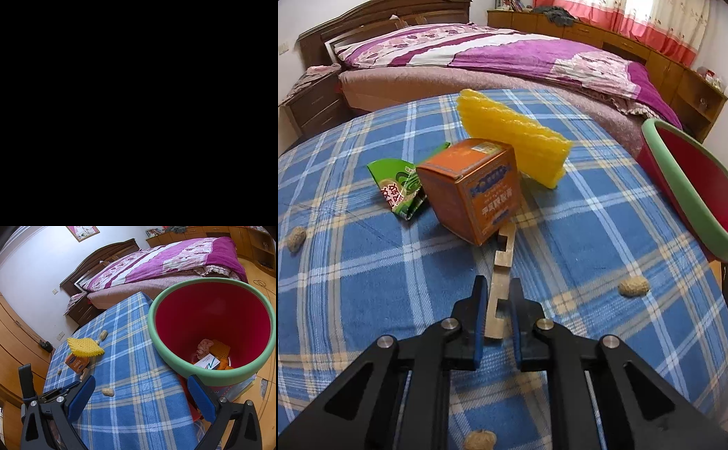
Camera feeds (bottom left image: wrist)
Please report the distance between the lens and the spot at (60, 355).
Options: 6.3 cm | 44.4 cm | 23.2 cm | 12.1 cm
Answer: 44.4 cm
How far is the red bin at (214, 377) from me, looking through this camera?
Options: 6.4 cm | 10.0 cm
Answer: 10.0 cm
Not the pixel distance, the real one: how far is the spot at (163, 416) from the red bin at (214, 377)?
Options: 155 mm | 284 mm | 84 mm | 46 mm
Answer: 84 mm
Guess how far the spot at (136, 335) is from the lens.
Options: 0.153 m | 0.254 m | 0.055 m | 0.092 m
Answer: 0.254 m
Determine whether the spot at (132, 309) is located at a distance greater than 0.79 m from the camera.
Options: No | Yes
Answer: No
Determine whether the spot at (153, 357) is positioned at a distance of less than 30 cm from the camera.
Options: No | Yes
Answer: Yes
